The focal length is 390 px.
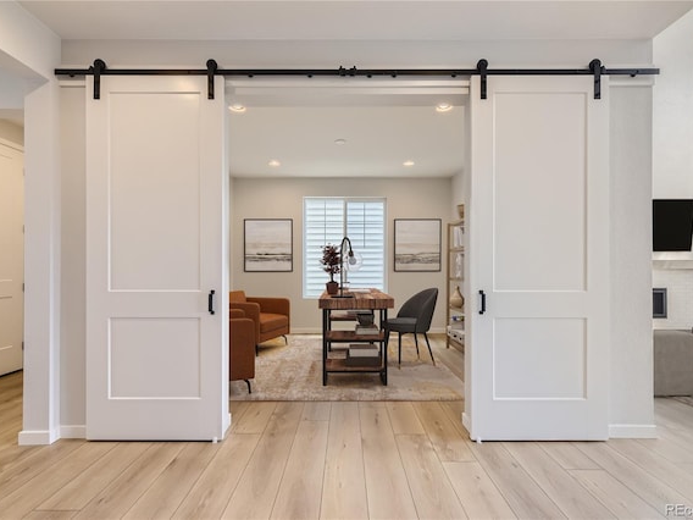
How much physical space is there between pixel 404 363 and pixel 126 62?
152 inches

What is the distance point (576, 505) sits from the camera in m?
1.81

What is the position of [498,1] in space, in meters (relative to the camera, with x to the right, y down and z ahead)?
(0.85, -1.44, 2.17)

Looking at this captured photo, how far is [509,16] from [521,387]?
2.27 meters

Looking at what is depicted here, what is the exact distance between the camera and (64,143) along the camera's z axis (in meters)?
2.58

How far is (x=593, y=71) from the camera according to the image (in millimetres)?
2456

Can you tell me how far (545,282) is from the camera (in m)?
2.49

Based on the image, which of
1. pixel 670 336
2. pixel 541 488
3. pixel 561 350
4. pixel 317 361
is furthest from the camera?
pixel 317 361

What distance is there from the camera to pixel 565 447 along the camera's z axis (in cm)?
239

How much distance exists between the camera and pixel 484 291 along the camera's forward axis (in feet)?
8.16

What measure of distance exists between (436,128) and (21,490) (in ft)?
14.1

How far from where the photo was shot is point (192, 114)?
2522 millimetres

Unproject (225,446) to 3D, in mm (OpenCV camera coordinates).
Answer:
(-755, 1160, 2451)

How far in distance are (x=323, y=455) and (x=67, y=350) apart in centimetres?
179

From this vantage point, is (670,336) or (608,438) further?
(670,336)

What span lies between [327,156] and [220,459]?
4.09 meters

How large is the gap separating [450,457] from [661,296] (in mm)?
4407

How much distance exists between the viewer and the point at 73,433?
258cm

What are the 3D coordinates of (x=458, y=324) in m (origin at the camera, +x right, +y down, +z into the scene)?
(1.58, 0.91, 5.51)

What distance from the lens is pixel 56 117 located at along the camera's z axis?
2.56m

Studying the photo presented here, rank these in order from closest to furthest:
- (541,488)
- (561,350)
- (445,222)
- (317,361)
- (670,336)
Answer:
(541,488) → (561,350) → (670,336) → (317,361) → (445,222)

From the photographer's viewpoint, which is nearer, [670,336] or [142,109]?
[142,109]

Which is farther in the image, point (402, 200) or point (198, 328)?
point (402, 200)
